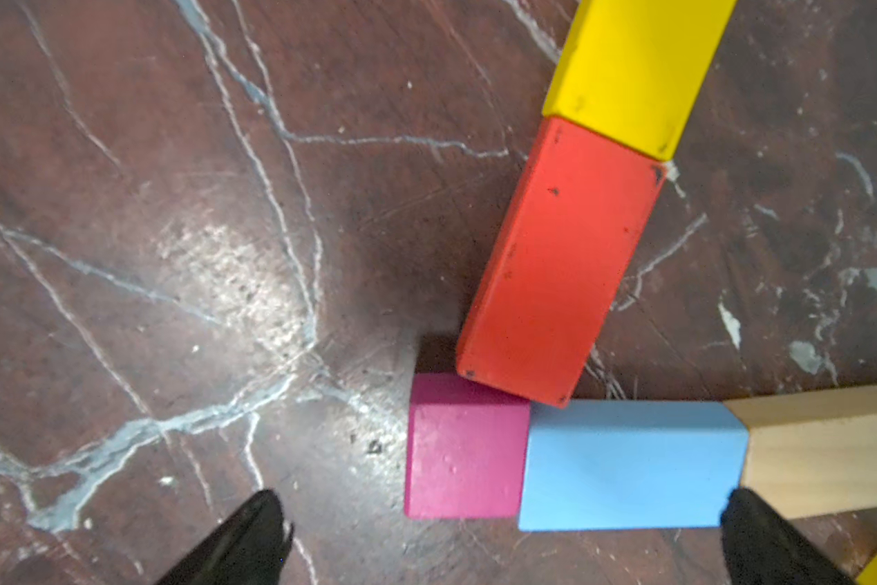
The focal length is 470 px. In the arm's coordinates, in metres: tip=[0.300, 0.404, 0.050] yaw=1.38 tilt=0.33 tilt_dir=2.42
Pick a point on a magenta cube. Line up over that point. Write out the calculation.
Magenta cube: at (465, 449)
Going straight down, the gripper lands at: (489, 448)
Gap right in the picture ≈ -0.006 m
Gap up in the picture ≈ 0.000 m
Picture right, in the arm's axes = (cos(yaw), sin(yaw)) = (cos(1.38), sin(1.38)) = (0.190, 0.982)
Picture up, in the arm's axes = (-sin(yaw), cos(yaw)) = (-0.982, 0.190)
Move = gap right * picture right + gap up * picture up = -0.006 * (0.190, 0.982) + 0.000 * (-0.982, 0.190) = (-0.001, -0.006) m
Goal = tip + move = (0.300, 0.404) + (-0.001, -0.006) = (0.299, 0.398) m
Length of the move = sqrt((-0.001)^2 + (-0.006)^2) = 0.006 m
Lined up to begin with (within 0.02 m)? 0.006 < 0.02, so yes
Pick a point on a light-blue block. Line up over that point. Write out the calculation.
Light-blue block: at (630, 464)
Going straight down, the gripper lands at: (489, 448)
Gap right in the picture ≈ 0.037 m
Gap up in the picture ≈ -0.007 m
Picture right, in the arm's axes = (cos(yaw), sin(yaw)) = (cos(1.38), sin(1.38)) = (0.190, 0.982)
Picture up, in the arm's axes = (-sin(yaw), cos(yaw)) = (-0.982, 0.190)
Move = gap right * picture right + gap up * picture up = 0.037 * (0.190, 0.982) + (-0.007) * (-0.982, 0.190) = (0.014, 0.035) m
Goal = tip + move = (0.300, 0.404) + (0.014, 0.035) = (0.314, 0.439) m
Length of the move = sqrt(0.014^2 + 0.035^2) = 0.038 m
Lined up to begin with (within 0.02 m)? 0.038 >= 0.02, so no
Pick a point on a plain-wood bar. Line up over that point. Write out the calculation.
Plain-wood bar: at (875, 449)
Going straight down, the gripper lands at: (489, 448)
Gap right in the picture ≈ 0.111 m
Gap up in the picture ≈ -0.009 m
Picture right, in the arm's axes = (cos(yaw), sin(yaw)) = (cos(1.38), sin(1.38)) = (0.190, 0.982)
Picture up, in the arm's axes = (-sin(yaw), cos(yaw)) = (-0.982, 0.190)
Move = gap right * picture right + gap up * picture up = 0.111 * (0.190, 0.982) + (-0.009) * (-0.982, 0.190) = (0.030, 0.107) m
Goal = tip + move = (0.300, 0.404) + (0.030, 0.107) = (0.330, 0.511) m
Length of the move = sqrt(0.030^2 + 0.107^2) = 0.111 m
Lined up to begin with (within 0.02 m)? 0.111 >= 0.02, so no
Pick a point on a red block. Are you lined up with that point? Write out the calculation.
Red block: at (560, 263)
Going straight down, the gripper lands at: (489, 448)
Gap right in the picture ≈ 0.016 m
Gap up in the picture ≈ 0.044 m
Picture right, in the arm's axes = (cos(yaw), sin(yaw)) = (cos(1.38), sin(1.38)) = (0.190, 0.982)
Picture up, in the arm's axes = (-sin(yaw), cos(yaw)) = (-0.982, 0.190)
Move = gap right * picture right + gap up * picture up = 0.016 * (0.190, 0.982) + 0.044 * (-0.982, 0.190) = (-0.040, 0.024) m
Goal = tip + move = (0.300, 0.404) + (-0.040, 0.024) = (0.260, 0.428) m
Length of the move = sqrt((-0.040)^2 + 0.024^2) = 0.047 m
Lined up (within 0.02 m)? 0.047 >= 0.02, so no
